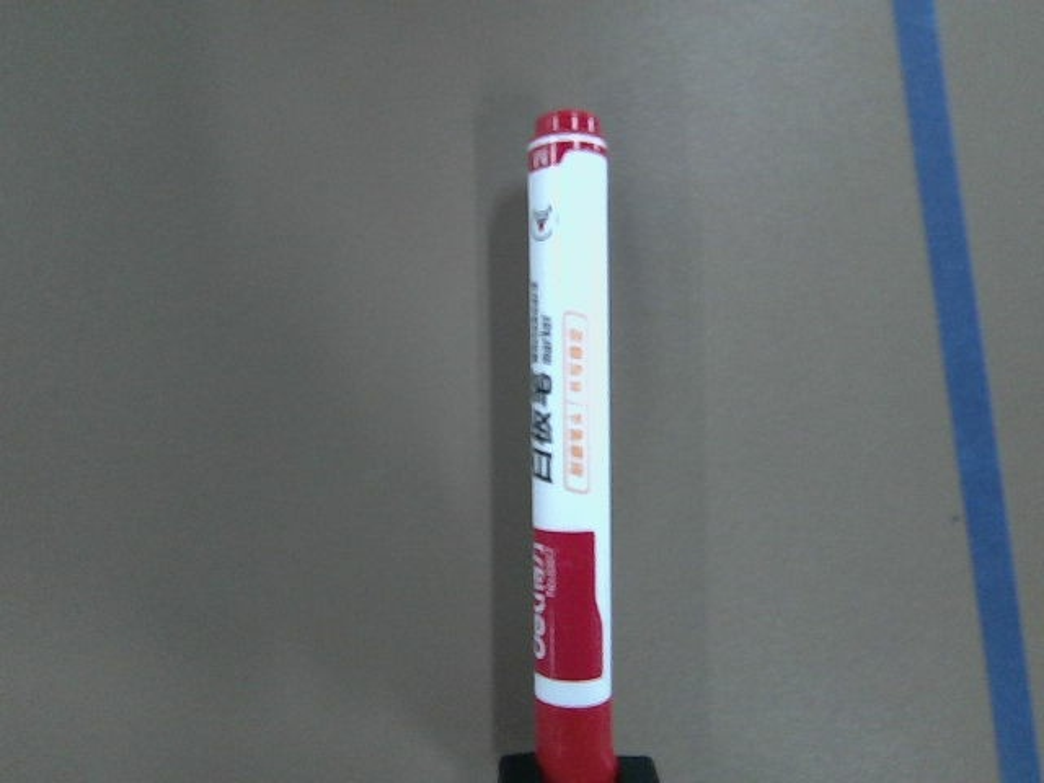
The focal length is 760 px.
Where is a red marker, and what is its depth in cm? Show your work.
Position in the image: (566, 150)
Opposite edges: (532, 446), (609, 445)
Span in the image = sqrt((609 - 532)**2 + (446 - 445)**2) = 77 px
Real span ~ 1.3 cm
Depth = focal length * real span / span in the image = 760 * 1.3 / 77 = 12.8 cm
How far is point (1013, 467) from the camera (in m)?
0.169
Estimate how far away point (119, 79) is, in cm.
16.2
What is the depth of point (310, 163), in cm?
16.3
